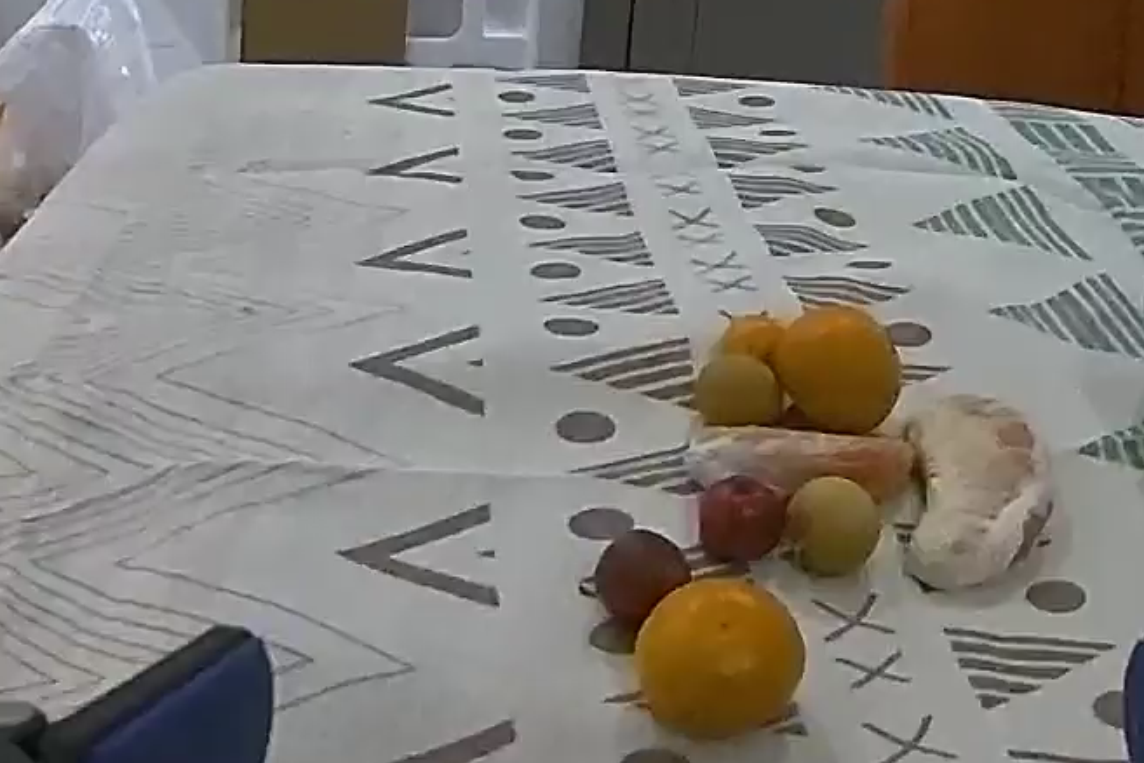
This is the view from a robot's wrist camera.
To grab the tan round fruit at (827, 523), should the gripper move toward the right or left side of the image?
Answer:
right
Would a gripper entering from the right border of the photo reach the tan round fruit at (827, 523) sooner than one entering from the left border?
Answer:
yes
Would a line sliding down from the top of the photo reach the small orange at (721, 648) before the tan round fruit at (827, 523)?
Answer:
no
